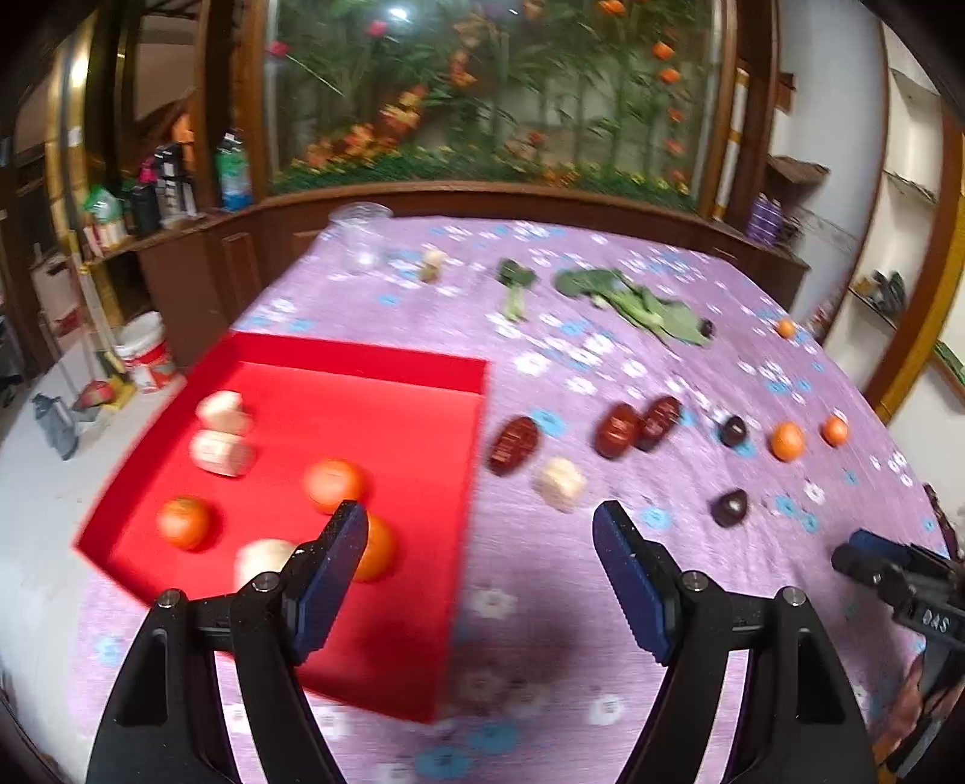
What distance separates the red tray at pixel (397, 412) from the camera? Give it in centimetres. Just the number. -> 27.0
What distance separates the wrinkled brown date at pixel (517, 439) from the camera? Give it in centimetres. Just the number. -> 23.6
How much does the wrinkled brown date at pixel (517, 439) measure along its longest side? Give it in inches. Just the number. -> 1.7
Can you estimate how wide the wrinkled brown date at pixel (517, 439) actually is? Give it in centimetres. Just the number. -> 2.3
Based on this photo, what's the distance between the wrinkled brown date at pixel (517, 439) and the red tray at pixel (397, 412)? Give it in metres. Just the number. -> 0.093
